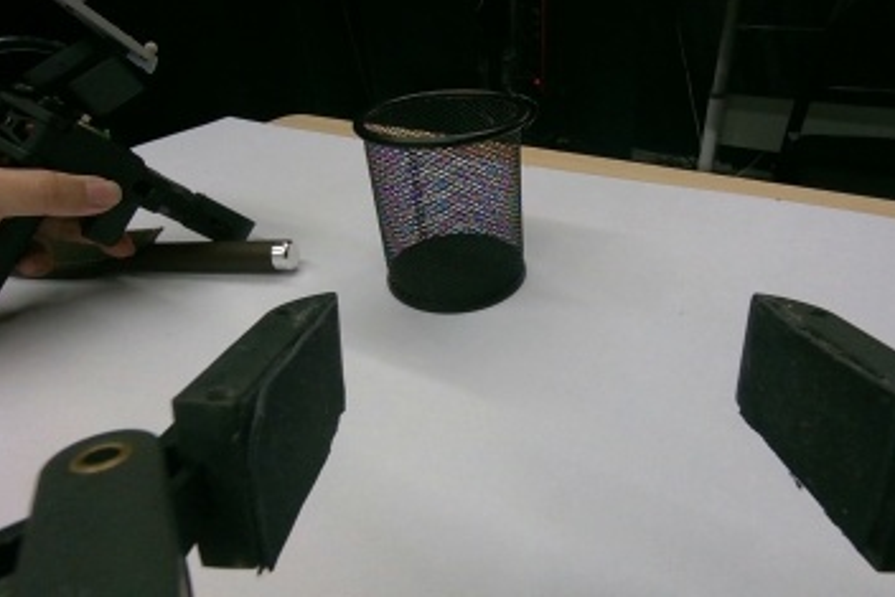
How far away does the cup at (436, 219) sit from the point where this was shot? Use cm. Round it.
27

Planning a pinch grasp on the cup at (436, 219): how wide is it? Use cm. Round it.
7

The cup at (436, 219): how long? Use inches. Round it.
5

